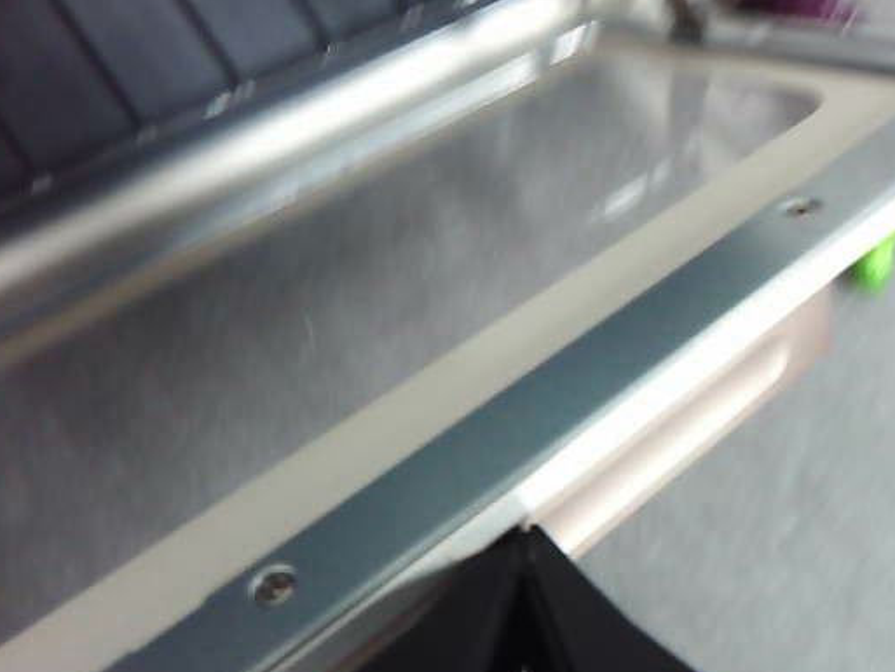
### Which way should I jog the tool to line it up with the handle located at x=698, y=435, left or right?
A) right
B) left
A

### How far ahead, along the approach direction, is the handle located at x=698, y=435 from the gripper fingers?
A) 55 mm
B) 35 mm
A

